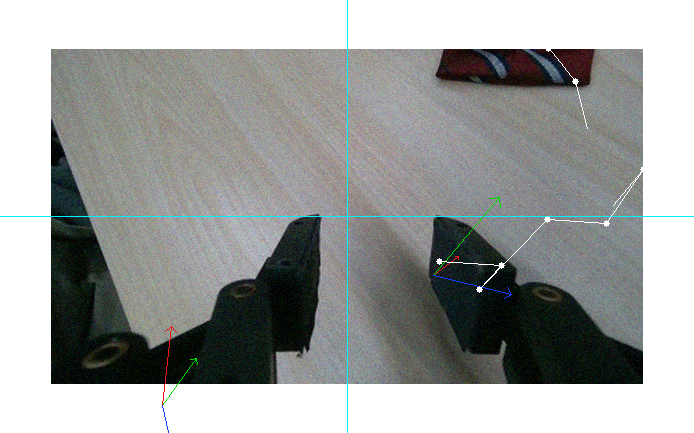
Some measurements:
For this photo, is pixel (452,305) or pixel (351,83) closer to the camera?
pixel (452,305)
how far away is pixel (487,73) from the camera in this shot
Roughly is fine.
0.14 metres
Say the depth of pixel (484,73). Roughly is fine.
0.14 metres
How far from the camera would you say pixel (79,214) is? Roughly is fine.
0.28 metres
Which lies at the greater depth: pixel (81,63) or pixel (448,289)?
pixel (81,63)
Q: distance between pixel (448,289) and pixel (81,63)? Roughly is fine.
0.30 metres
